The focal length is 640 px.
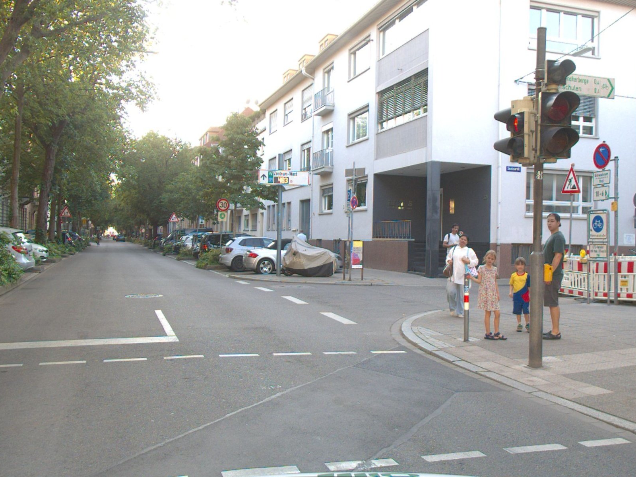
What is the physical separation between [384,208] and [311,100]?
1217 cm

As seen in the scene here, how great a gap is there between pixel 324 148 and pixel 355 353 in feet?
90.0

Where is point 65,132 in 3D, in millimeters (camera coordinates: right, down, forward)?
(-12835, -5139, 33012)

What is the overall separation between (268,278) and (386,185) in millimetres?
8831

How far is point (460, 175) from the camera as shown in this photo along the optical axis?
26036 millimetres

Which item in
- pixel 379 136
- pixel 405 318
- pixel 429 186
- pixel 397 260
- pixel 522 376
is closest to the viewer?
pixel 522 376

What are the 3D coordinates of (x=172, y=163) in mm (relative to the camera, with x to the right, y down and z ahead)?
(-13816, -6760, 61206)

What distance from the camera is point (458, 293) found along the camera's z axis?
39.6 ft

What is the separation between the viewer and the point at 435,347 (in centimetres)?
889

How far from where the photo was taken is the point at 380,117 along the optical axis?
92.3ft

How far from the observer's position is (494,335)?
31.2ft

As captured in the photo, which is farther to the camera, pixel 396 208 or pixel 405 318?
pixel 396 208

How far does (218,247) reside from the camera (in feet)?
106

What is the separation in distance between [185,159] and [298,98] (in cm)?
2453

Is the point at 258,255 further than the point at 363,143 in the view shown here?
No

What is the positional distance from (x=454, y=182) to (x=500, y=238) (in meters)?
3.68

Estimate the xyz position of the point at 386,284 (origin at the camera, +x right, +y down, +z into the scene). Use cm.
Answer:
(218, 139, 2041)

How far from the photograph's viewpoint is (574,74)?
7880 mm

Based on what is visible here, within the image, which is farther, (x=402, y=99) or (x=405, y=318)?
(x=402, y=99)

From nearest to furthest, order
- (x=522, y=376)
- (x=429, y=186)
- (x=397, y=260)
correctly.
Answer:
(x=522, y=376) → (x=429, y=186) → (x=397, y=260)

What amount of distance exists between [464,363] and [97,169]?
41048mm

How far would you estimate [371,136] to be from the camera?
93.8 ft

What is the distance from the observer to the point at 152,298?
564 inches
